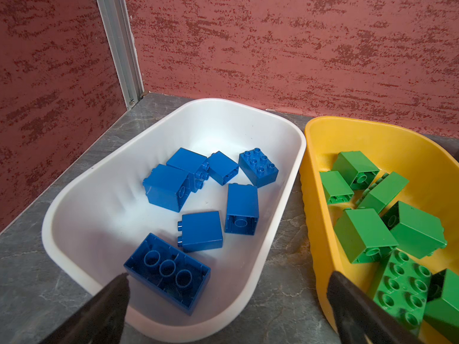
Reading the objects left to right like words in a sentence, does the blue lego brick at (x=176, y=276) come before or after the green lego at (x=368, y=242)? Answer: Before
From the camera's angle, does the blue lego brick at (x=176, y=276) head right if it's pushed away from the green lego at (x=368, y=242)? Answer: No
